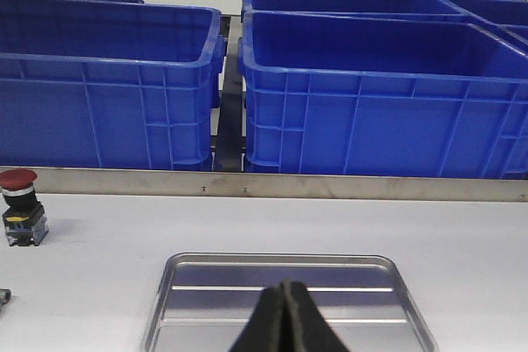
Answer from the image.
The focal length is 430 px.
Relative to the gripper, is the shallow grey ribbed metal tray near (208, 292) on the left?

yes

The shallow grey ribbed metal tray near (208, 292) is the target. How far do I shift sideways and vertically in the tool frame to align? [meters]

left by 0.070 m, down by 0.154 m

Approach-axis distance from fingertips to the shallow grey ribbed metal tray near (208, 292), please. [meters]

0.253 m

